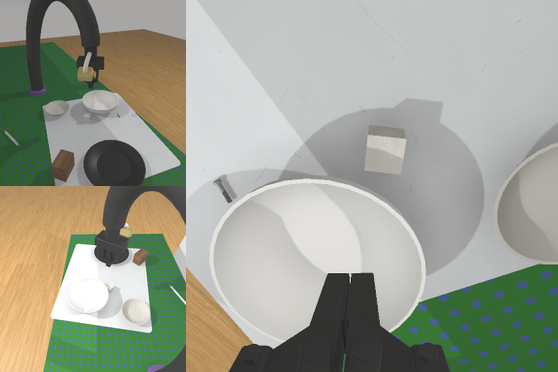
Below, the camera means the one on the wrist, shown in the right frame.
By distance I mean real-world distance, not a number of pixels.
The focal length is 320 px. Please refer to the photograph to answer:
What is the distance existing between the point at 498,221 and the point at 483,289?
9.7cm

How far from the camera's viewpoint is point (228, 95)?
23.4cm

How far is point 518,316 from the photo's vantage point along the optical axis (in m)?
0.325

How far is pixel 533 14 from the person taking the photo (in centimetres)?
20.8

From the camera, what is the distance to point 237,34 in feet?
0.711

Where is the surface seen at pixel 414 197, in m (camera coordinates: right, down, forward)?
(0.036, 0.010, 0.267)

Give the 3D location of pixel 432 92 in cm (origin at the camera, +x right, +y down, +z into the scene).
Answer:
(4.4, -6.8, 23.0)

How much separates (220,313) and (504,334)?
50.75 inches

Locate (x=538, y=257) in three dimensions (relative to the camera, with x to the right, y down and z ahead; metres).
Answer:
(0.139, 0.059, 0.264)

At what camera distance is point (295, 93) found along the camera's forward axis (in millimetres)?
233

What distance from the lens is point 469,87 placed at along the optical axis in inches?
8.99

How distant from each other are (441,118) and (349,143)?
73mm

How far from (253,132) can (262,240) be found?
0.094m

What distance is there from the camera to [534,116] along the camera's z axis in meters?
0.236

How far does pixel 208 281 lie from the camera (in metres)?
0.311

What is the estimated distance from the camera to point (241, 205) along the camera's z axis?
231 millimetres

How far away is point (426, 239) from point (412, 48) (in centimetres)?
15.9
